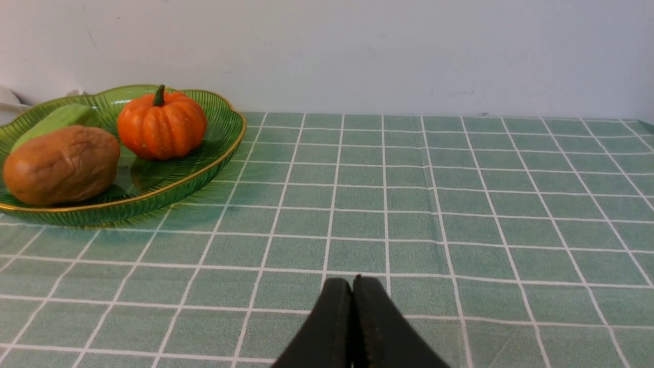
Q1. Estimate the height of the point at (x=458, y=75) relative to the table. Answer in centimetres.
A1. 5.3

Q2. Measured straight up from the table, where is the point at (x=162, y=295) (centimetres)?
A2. 0.0

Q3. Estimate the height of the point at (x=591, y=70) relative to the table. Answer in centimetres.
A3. 6.2

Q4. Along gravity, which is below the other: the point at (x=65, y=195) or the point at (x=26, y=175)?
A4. point at (x=65, y=195)

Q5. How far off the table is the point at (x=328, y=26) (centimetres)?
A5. 10.6

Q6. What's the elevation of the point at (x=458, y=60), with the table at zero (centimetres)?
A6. 7.1

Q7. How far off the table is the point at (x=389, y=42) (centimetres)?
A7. 9.0

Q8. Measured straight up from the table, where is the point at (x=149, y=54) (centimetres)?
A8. 6.8

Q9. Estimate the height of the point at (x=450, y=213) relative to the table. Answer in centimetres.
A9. 0.0

